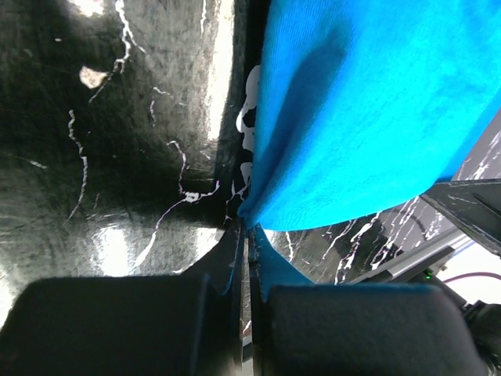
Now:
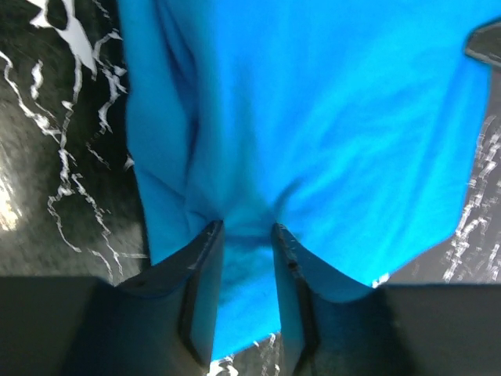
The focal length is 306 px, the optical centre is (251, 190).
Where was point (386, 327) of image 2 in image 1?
on the gripper
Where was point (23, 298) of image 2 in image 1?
on the gripper
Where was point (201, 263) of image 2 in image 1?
on the gripper
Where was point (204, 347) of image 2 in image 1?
on the gripper
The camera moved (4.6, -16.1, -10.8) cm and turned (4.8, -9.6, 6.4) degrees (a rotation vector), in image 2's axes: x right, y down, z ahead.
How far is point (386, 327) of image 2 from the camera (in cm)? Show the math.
In image 1: it moves with the camera, so can't triangulate
Estimated depth ≈ 3.2 cm
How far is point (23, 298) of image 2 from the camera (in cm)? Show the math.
In image 1: it moves with the camera, so can't triangulate
Estimated depth ≈ 3.3 cm
